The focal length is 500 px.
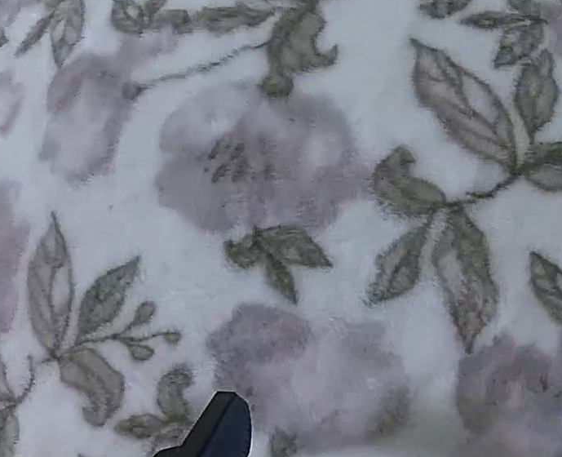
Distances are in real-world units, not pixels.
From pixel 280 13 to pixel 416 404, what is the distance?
15.5cm

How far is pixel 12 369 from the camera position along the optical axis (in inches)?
7.14

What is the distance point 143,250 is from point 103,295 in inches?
0.92

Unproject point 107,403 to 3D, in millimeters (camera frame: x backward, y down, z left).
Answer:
(-168, 61, 66)

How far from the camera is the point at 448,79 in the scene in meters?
0.168

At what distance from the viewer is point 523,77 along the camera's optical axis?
6.40 inches

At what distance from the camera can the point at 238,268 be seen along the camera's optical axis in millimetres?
168

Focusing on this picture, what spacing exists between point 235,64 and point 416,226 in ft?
0.309

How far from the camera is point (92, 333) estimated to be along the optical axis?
176mm

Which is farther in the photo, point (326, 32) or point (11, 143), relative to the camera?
point (11, 143)

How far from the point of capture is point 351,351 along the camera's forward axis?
0.153 meters

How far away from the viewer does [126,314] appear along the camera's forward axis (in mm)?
174

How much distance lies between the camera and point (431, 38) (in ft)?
0.570

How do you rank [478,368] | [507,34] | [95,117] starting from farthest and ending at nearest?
[95,117], [507,34], [478,368]

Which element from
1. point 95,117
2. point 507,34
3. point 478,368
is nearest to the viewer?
point 478,368

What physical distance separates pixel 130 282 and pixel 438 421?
0.116 meters

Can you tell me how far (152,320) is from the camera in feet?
0.561

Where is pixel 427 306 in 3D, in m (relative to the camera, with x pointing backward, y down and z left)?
(-0.151, 0.024, -0.046)

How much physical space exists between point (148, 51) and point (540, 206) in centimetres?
16.7

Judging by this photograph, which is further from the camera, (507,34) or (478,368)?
(507,34)

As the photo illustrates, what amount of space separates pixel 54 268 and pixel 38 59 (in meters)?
0.106

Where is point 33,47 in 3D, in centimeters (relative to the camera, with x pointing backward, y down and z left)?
(-22.1, -9.0, 13.0)

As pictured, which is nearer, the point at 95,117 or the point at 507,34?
the point at 507,34
